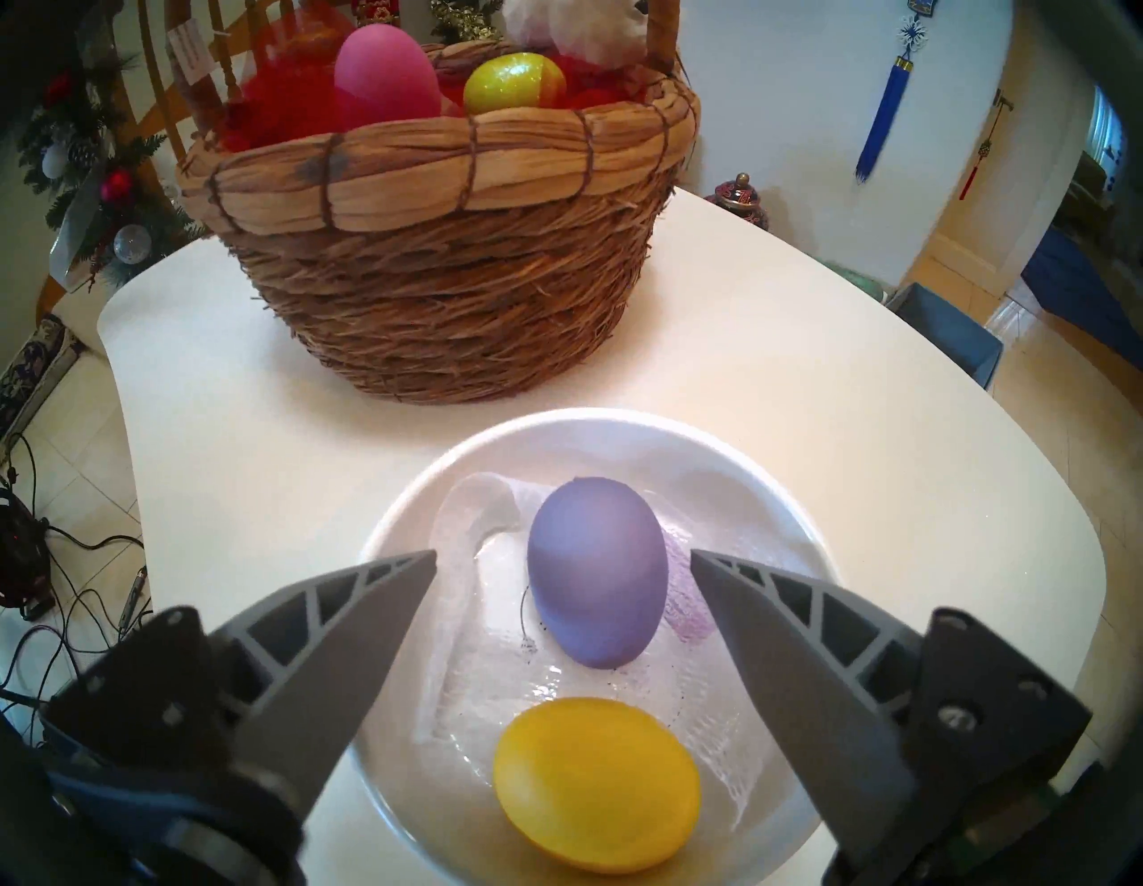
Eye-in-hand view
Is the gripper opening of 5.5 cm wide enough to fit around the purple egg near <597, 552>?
yes

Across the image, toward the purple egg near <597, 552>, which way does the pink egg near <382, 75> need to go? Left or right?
right

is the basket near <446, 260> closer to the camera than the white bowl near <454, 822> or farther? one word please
farther

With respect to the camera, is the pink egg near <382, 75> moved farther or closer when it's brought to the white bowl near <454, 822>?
closer

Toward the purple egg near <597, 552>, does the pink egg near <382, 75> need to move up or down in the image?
down

